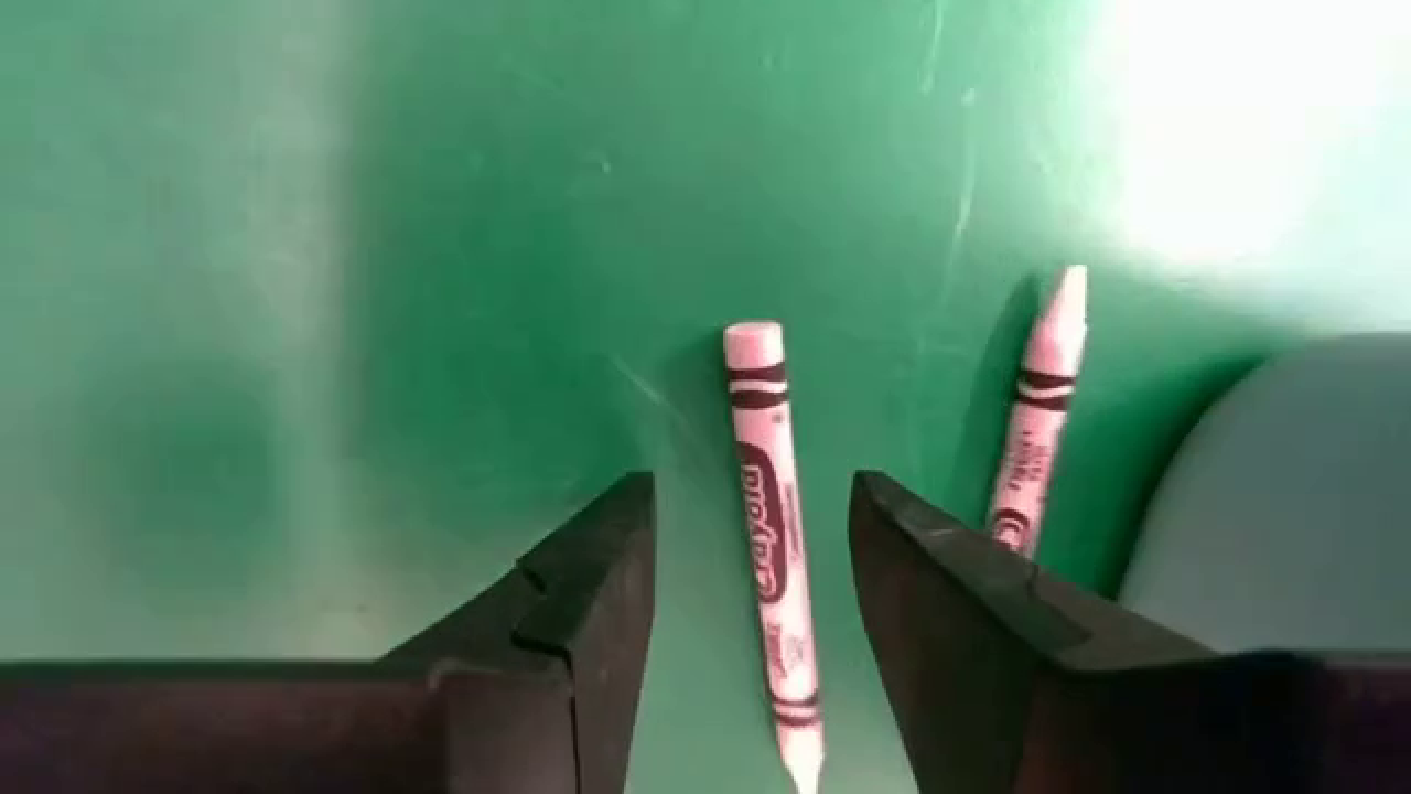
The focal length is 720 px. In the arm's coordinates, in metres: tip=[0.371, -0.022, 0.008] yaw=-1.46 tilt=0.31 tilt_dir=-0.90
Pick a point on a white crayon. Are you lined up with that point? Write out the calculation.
White crayon: pixel (1046, 384)
Spot straight below the gripper: (749, 493)
Gap right in the image ≈ 0.058 m
Gap up in the image ≈ 0.015 m
Image right, in the arm's axes = (cos(yaw), sin(yaw)) = (cos(-1.46), sin(-1.46)) = (0.111, -0.994)
Image up, in the arm's axes = (-sin(yaw), cos(yaw)) = (0.994, 0.111)
Move = gap right × image right + gap up × image up = 0.058 × (0.111, -0.994) + 0.015 × (0.994, 0.111) = (0.021, -0.056) m
New position = tip + move = (0.371, -0.022) + (0.021, -0.056) = (0.392, -0.078) m
Length of the move = √(0.021² + (-0.056)²) = 0.060 m
Lined up (within 0.02 m)? 0.060 ≥ 0.02, so no
